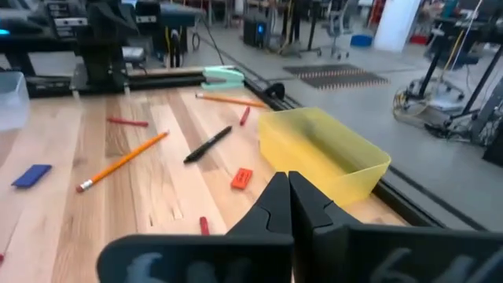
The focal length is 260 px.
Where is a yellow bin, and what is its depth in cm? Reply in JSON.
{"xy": [310, 145], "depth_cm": 48.4}
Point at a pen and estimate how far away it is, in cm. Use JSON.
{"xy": [196, 154], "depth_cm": 42.9}
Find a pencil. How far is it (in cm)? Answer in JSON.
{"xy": [86, 185], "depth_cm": 34.5}
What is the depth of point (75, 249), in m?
0.273
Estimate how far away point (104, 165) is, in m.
0.390
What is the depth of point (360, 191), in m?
0.358
